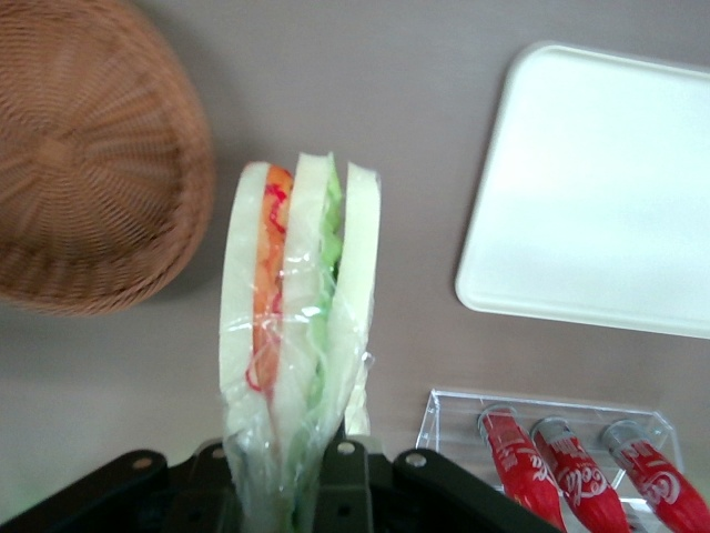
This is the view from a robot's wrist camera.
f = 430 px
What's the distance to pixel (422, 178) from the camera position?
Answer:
roughly 42.6 cm
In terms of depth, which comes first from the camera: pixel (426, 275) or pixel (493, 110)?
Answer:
pixel (493, 110)
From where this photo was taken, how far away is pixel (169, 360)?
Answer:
roughly 50.1 cm
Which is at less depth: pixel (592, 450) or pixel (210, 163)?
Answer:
pixel (210, 163)
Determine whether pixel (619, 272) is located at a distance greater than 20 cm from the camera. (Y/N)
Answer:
Y
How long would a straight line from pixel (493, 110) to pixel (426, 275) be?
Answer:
roughly 17.8 cm
